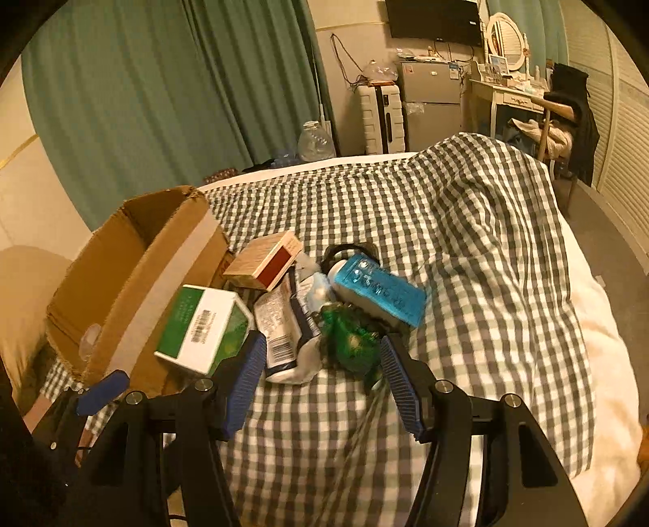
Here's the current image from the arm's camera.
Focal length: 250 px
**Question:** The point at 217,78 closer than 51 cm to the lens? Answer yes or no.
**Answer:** no

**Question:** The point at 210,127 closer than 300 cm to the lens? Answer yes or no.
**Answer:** yes

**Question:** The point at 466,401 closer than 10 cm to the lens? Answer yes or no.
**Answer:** yes

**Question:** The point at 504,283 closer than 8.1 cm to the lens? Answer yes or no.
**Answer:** no

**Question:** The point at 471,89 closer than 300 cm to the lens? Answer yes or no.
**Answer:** yes

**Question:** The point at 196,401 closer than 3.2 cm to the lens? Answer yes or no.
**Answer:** no

